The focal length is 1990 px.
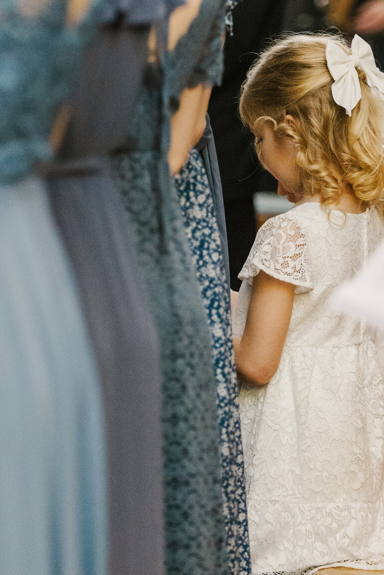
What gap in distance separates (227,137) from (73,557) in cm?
289

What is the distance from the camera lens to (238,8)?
510cm

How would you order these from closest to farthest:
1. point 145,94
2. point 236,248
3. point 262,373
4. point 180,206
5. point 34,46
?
point 34,46
point 145,94
point 180,206
point 262,373
point 236,248

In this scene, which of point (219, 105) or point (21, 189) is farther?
point (219, 105)

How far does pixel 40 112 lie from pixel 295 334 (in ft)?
6.06

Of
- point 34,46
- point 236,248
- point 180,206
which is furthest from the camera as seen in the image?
point 236,248

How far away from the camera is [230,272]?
4.80m

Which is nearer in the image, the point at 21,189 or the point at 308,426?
the point at 21,189

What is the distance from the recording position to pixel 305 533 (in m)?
3.69

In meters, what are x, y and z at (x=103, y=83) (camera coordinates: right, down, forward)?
(-0.09, -0.22, 2.10)

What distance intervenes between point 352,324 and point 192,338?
1.33 m

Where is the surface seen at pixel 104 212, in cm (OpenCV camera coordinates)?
(-10, -8, 223)

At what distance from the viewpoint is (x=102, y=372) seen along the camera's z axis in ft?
7.10

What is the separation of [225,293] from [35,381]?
3.61ft

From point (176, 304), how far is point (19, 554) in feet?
1.83

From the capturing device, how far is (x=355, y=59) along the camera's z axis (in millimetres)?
3649

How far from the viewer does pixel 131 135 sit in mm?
2352

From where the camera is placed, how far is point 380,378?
389cm

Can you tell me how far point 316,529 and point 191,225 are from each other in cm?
96

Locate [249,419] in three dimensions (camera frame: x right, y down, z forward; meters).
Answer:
(0.11, 0.25, 3.76)

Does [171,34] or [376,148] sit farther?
[376,148]

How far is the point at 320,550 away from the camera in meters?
3.69

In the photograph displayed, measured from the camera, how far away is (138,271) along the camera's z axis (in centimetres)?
230
